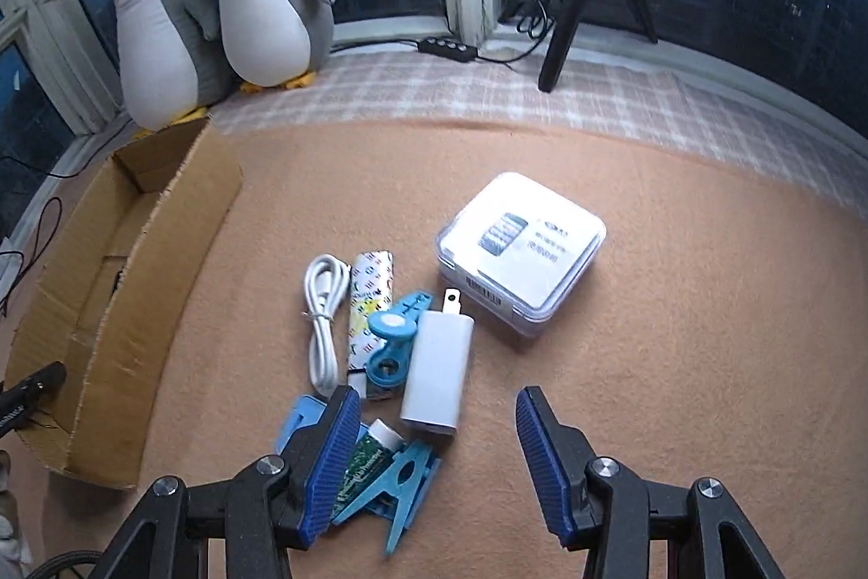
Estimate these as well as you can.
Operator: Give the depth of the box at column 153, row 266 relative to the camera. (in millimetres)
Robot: Its depth is about 173 mm.
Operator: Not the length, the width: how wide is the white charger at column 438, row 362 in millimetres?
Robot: Roughly 23 mm.
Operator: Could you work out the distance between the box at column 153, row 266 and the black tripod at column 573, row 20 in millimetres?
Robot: Around 360 mm, point to point.
